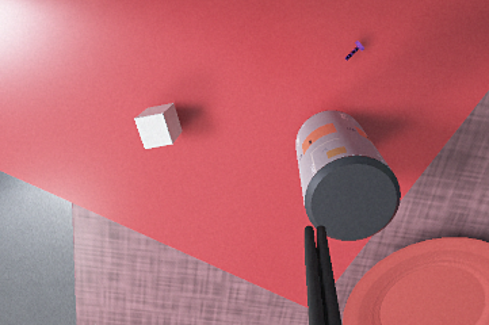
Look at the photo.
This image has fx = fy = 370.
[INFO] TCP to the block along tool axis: 7 inches
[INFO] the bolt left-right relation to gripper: right
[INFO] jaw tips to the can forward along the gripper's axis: 3 inches
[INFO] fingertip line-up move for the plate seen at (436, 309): 7 inches to the right; 10 inches down
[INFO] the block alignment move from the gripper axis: 5 inches to the left; 0 inches up
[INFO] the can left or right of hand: right
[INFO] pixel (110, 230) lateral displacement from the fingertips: 8 inches to the left
